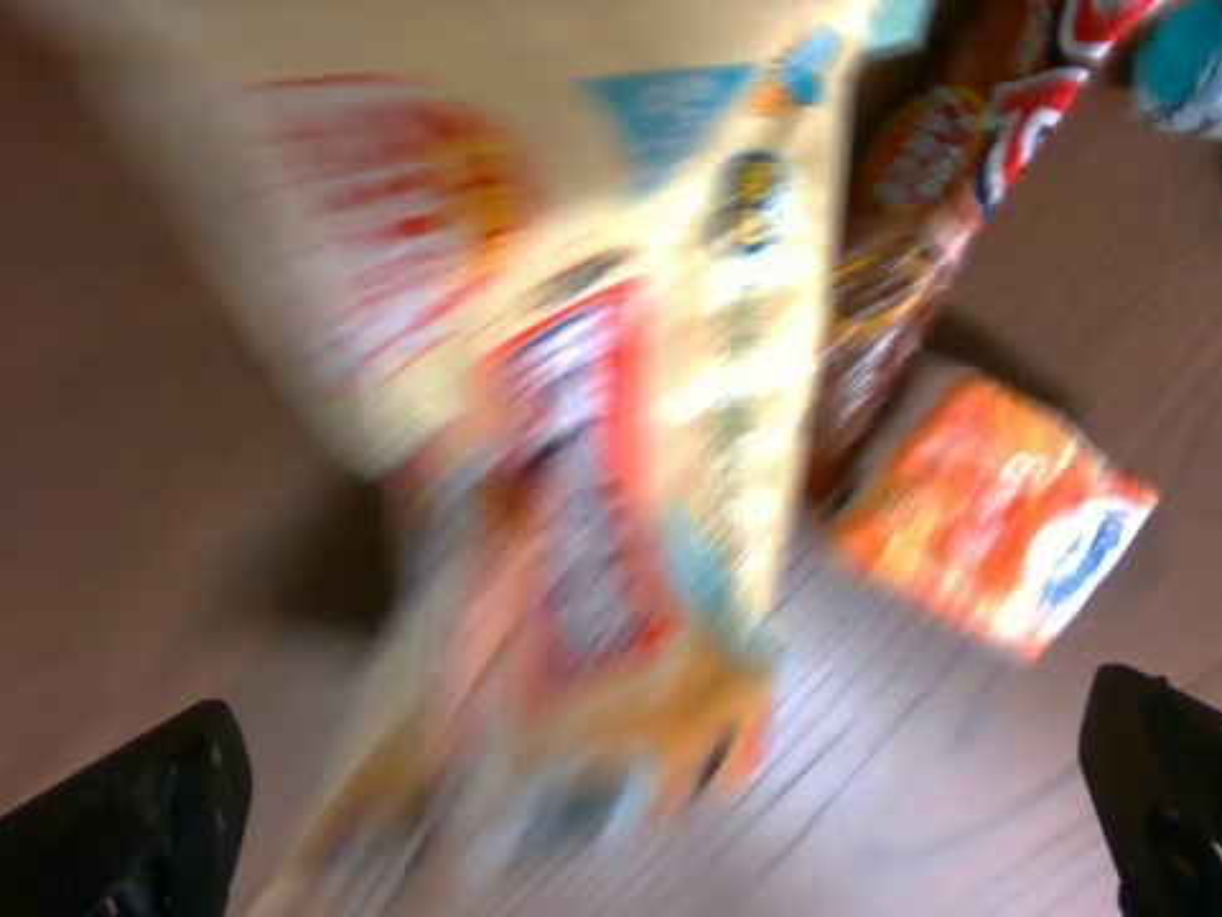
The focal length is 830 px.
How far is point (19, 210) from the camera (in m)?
0.137
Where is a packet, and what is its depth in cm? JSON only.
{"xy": [991, 518], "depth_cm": 19.0}
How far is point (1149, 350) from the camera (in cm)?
21.8
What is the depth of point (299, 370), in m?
0.155
